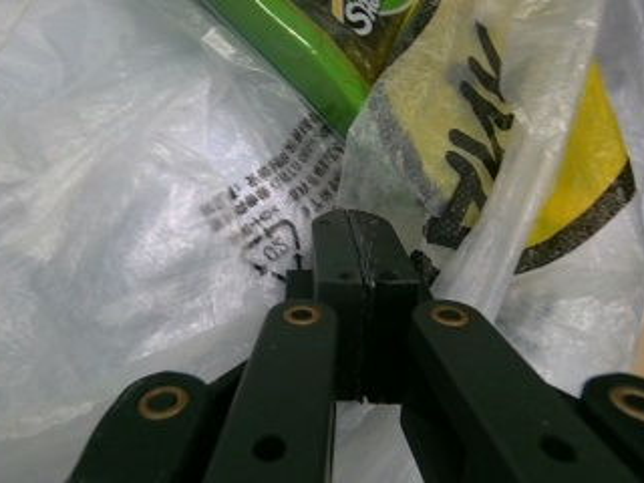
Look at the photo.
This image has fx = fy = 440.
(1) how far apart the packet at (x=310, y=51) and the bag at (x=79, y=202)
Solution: 6.7 cm
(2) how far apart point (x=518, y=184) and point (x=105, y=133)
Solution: 10.4 cm
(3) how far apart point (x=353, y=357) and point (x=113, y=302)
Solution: 5.3 cm
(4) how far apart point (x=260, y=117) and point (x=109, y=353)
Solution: 6.8 cm
